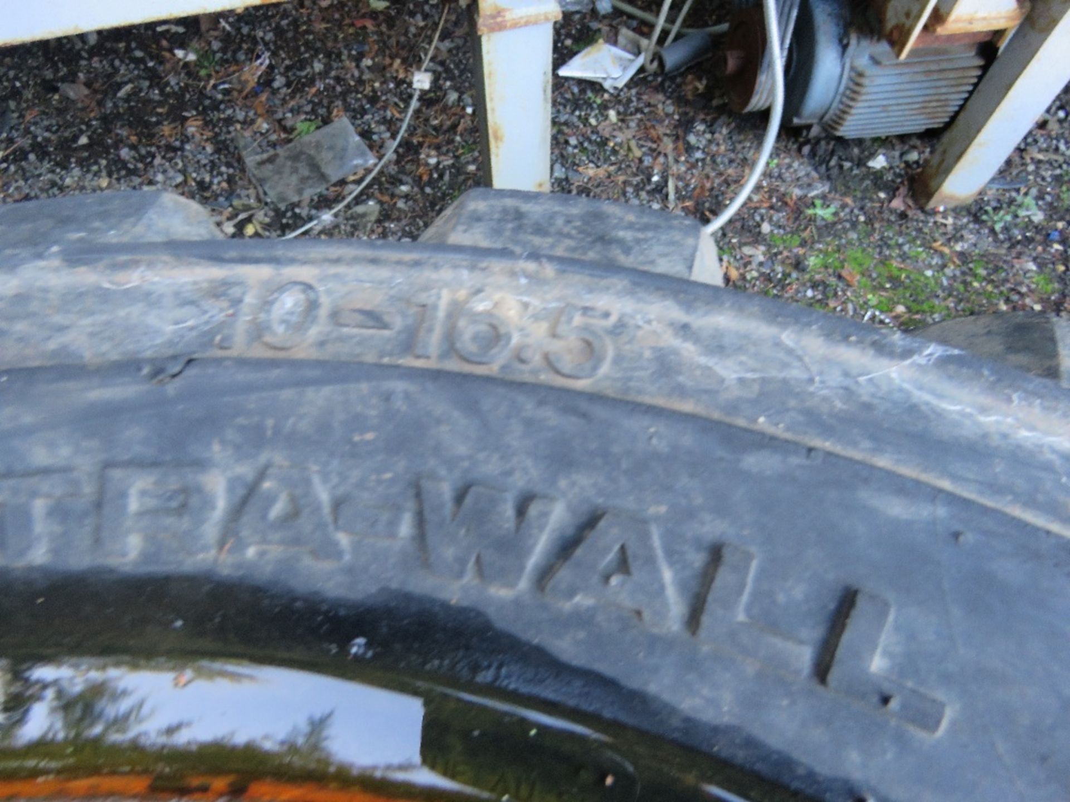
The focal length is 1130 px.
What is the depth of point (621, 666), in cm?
78.3
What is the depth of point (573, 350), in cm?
83.9
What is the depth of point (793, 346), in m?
0.83
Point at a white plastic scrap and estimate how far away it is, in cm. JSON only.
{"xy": [602, 65], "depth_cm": 159.6}
